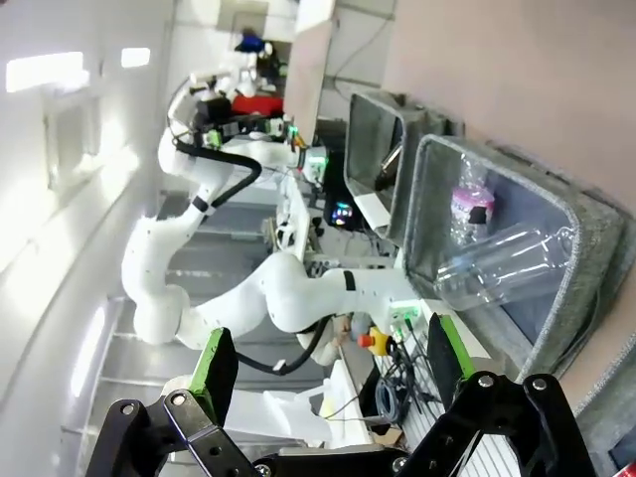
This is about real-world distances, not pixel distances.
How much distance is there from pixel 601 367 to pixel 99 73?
12.509 feet

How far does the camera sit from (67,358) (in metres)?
2.325

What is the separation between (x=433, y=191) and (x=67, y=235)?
9.726ft

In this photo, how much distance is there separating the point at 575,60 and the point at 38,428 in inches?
117.24

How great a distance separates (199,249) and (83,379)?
2582mm

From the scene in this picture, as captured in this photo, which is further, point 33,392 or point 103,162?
point 103,162

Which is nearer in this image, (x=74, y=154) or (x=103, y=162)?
(x=74, y=154)

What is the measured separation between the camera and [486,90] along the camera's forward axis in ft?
1.539

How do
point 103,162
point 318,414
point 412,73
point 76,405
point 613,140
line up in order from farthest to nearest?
point 103,162
point 76,405
point 318,414
point 412,73
point 613,140

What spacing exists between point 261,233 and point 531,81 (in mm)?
5027

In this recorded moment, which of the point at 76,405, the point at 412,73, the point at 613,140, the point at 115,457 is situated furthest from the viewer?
the point at 76,405

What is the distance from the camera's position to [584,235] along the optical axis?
0.217m

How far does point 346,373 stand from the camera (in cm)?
112.8

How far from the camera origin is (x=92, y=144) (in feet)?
9.262

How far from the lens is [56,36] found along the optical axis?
177.5 centimetres

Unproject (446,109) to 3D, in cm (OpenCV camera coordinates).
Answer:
(22.6, -24.0, 57.8)

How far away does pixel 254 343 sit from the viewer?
3786 millimetres

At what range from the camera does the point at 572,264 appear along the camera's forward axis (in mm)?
224

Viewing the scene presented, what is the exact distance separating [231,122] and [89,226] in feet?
9.951

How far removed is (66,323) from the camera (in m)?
2.383

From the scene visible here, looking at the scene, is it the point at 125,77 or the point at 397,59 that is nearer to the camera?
the point at 397,59

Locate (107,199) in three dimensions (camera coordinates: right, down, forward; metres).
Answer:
(-2.220, -0.493, 3.346)

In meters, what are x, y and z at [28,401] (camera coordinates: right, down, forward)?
(-1.898, 1.021, 1.642)
